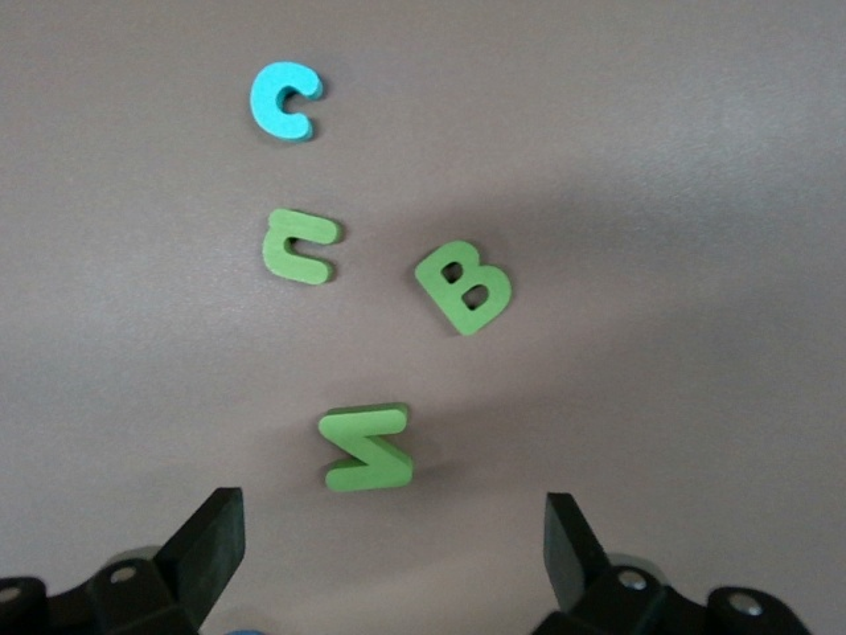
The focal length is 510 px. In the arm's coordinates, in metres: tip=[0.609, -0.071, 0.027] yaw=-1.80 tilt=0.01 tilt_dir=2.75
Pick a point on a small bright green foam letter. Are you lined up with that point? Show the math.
Small bright green foam letter: at (292, 225)
Going straight down, the gripper lands at: (399, 486)
Gap right in the image ≈ -0.033 m
Gap up in the image ≈ 0.095 m
Image right, in the arm's axes = (cos(yaw), sin(yaw)) = (cos(-1.80), sin(-1.80)) = (-0.227, -0.974)
Image up, in the arm's axes = (-sin(yaw), cos(yaw)) = (0.974, -0.227)
Move = gap right × image right + gap up × image up = -0.033 × (-0.227, -0.974) + 0.095 × (0.974, -0.227) = (0.100, 0.011) m
New position = tip + move = (0.609, -0.071) + (0.100, 0.011) = (0.709, -0.060) m
Length of the move = √(0.100² + 0.011²) = 0.101 m
Lined up (within 0.02 m)? 0.101 ≥ 0.02, so no
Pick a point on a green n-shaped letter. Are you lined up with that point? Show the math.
Green n-shaped letter: at (380, 466)
Going straight down, the gripper lands at: (399, 486)
Gap right in the image ≈ -0.007 m
Gap up in the image ≈ 0.008 m
Image right, in the arm's axes = (cos(yaw), sin(yaw)) = (cos(-1.80), sin(-1.80)) = (-0.227, -0.974)
Image up, in the arm's axes = (-sin(yaw), cos(yaw)) = (0.974, -0.227)
Move = gap right × image right + gap up × image up = -0.007 × (-0.227, -0.974) + 0.008 × (0.974, -0.227) = (0.009, 0.005) m
New position = tip + move = (0.609, -0.071) + (0.009, 0.005) = (0.618, -0.066) m
Length of the move = √(0.009² + 0.005²) = 0.010 m
Lined up (within 0.02 m)? 0.010 < 0.02, so yes
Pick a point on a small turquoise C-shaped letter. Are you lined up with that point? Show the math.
Small turquoise C-shaped letter: at (283, 78)
Going straight down, the gripper lands at: (399, 486)
Gap right in the image ≈ -0.034 m
Gap up in the image ≈ 0.143 m
Image right, in the arm's axes = (cos(yaw), sin(yaw)) = (cos(-1.80), sin(-1.80)) = (-0.227, -0.974)
Image up, in the arm's axes = (-sin(yaw), cos(yaw)) = (0.974, -0.227)
Move = gap right × image right + gap up × image up = -0.034 × (-0.227, -0.974) + 0.143 × (0.974, -0.227) = (0.147, 0.001) m
New position = tip + move = (0.609, -0.071) + (0.147, 0.001) = (0.756, -0.070) m
Length of the move = √(0.147² + 0.001²) = 0.147 m
Lined up (within 0.02 m)? 0.147 ≥ 0.02, so no
